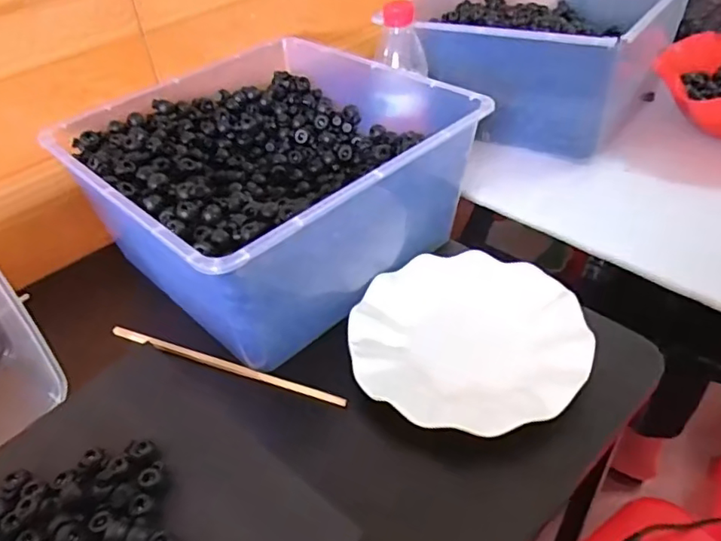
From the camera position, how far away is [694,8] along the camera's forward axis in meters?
0.776

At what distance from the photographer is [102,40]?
0.555 m

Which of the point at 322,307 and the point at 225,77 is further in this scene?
the point at 225,77

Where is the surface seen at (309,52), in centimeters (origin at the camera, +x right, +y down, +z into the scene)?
(-5.6, -24.0, 63.3)

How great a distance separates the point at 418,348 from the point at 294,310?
10.6 cm

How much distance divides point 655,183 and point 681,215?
0.187 feet

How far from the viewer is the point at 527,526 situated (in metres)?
0.372

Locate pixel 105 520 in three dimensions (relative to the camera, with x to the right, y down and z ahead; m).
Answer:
(-0.164, 0.161, 0.367)

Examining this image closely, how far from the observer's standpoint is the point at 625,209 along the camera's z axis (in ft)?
1.987

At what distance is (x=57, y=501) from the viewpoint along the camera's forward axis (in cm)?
37.2

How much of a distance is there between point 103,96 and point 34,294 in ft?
0.690

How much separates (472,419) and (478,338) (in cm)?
9.1

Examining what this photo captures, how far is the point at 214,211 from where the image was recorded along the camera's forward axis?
473 mm

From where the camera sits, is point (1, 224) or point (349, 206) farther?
point (1, 224)

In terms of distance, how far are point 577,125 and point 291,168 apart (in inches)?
12.50

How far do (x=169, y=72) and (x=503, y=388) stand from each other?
46.6 centimetres

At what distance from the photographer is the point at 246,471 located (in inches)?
15.44

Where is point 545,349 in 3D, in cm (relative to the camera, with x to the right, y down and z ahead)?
(14.7, 6.3, 46.3)

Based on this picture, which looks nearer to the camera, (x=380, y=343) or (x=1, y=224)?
(x=380, y=343)

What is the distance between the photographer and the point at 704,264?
0.539 m

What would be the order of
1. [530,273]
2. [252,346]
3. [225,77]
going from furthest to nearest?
[225,77]
[530,273]
[252,346]

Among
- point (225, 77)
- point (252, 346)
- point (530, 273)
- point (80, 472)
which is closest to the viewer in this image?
point (80, 472)

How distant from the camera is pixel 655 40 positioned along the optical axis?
66.0cm
